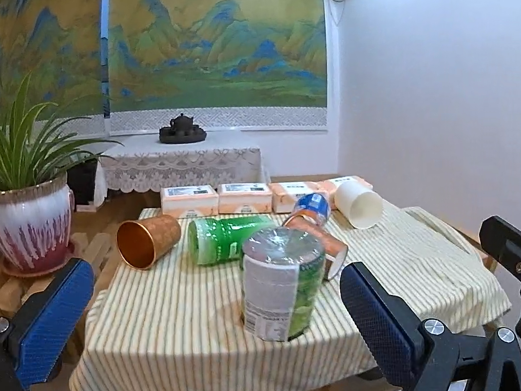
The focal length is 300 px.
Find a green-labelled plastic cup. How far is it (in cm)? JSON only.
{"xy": [281, 286], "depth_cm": 25.3}
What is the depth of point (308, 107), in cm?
197.4
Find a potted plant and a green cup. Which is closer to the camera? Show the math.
Potted plant: pixel (26, 224), depth ≈ 36.2 cm
Green cup: pixel (223, 238), depth ≈ 40.8 cm
Comparison: 36.2 < 40.8
Closer: potted plant
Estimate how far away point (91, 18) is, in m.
1.71
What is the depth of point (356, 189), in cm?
53.0
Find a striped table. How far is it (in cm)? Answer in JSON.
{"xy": [177, 322], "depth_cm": 30.4}
